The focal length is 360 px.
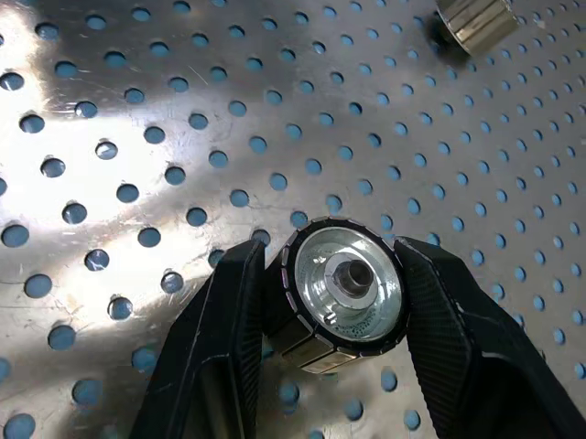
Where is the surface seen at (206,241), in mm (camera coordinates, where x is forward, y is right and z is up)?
(116, -26, -8)

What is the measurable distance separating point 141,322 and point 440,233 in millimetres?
115

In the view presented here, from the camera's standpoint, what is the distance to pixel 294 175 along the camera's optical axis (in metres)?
0.13

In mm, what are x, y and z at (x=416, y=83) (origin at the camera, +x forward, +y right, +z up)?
(166, 59, 62)

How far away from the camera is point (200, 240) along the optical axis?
0.12 m

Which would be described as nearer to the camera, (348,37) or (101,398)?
(101,398)

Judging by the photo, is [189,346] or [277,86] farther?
[277,86]

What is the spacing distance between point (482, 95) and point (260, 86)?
11.7cm

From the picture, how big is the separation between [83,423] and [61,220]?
5.5 cm

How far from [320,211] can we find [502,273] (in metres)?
0.08

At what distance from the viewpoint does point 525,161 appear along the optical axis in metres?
0.18

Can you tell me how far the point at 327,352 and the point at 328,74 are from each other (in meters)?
0.11

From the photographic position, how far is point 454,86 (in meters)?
0.17

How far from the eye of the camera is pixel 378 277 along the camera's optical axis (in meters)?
0.10

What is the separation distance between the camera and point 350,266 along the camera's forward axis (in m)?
0.09

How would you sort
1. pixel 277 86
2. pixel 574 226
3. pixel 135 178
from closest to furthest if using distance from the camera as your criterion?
pixel 135 178, pixel 277 86, pixel 574 226

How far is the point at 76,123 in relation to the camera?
4.50 inches

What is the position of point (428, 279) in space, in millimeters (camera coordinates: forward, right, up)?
(80, 31, -14)

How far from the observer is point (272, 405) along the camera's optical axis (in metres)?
0.11

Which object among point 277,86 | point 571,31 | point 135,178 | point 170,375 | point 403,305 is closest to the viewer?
point 170,375

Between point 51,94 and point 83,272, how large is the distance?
5.9 cm

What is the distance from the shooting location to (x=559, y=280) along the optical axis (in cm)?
15.8

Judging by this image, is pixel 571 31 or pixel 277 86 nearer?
pixel 277 86
